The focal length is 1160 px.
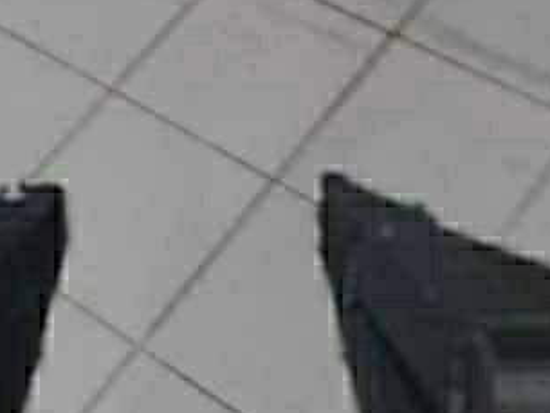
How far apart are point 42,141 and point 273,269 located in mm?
371

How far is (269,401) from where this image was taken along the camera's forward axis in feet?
4.434

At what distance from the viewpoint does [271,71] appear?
155.6cm

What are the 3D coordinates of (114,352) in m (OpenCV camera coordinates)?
(-0.192, 0.174, 1.401)

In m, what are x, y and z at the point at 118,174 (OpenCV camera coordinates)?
(-0.204, -0.042, 1.516)

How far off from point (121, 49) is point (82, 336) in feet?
1.383

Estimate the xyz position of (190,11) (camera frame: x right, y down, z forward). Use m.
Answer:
(-0.119, -0.273, 1.621)

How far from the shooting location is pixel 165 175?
1506 millimetres

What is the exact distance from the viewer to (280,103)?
1532 mm

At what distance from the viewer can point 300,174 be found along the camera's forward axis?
1.482m

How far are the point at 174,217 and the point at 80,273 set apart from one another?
136mm

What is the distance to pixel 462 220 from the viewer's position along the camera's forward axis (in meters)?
1.418

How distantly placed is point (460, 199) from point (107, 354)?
0.466m

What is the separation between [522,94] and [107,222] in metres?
0.550

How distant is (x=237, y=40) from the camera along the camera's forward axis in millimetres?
1588

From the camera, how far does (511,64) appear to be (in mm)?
1506

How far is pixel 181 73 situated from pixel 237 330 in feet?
1.255

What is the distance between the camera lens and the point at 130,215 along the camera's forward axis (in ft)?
4.870
